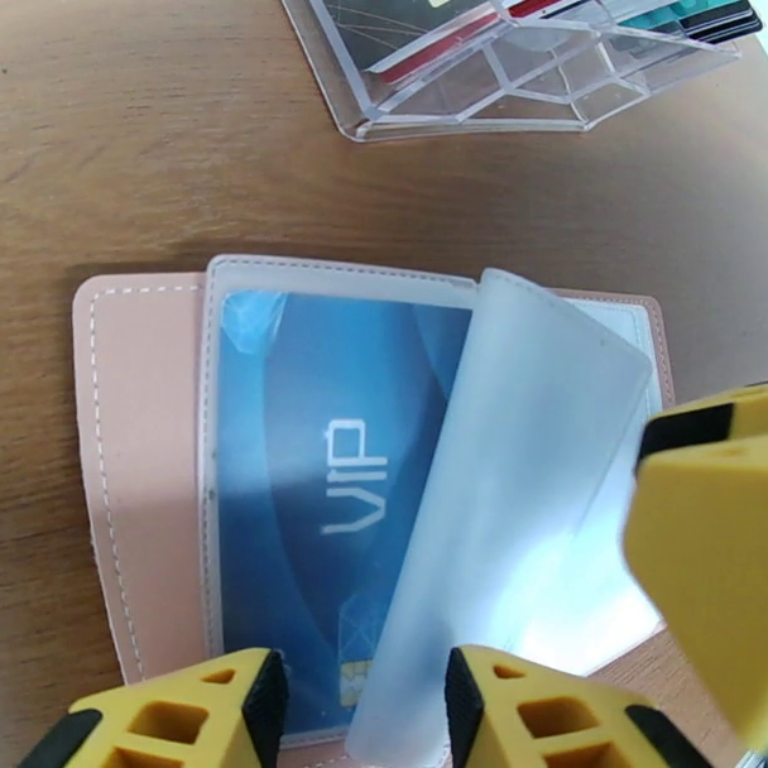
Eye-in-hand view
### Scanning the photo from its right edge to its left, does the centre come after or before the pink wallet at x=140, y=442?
before

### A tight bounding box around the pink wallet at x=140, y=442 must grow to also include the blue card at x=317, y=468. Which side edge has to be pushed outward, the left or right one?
right

